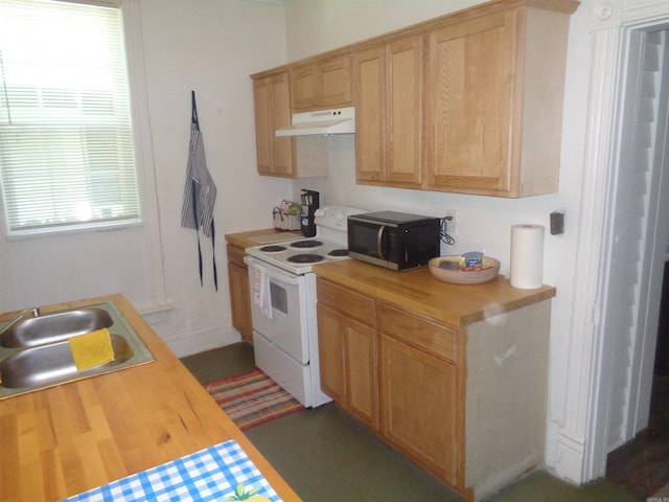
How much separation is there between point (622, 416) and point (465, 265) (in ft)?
3.75

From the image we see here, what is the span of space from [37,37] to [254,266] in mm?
1996

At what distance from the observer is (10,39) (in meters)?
3.08

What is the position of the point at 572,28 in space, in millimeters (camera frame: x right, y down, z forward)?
(1011, -944, 2111)

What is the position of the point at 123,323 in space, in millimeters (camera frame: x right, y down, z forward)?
(-877, 303, 2068)

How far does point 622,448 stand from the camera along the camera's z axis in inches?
103

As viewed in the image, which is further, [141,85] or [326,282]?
[141,85]

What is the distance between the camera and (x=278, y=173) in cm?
378

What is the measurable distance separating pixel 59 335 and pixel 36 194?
1.53 metres

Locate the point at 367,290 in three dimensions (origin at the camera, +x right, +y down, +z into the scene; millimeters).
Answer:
(164, 196, 2480)

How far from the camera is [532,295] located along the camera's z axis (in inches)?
87.8

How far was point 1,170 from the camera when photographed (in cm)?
315

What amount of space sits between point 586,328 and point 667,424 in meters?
1.12

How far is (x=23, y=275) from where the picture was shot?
10.9 feet

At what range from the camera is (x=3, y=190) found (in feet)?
10.4

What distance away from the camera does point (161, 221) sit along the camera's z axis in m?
3.73

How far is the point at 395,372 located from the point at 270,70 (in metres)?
2.43

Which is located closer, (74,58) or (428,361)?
(428,361)

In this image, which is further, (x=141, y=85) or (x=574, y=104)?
(x=141, y=85)

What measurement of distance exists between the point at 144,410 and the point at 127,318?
81 cm

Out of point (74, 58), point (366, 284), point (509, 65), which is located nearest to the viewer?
point (509, 65)

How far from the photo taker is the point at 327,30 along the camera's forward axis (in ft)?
11.7

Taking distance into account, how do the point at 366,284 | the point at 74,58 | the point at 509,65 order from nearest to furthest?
the point at 509,65 → the point at 366,284 → the point at 74,58
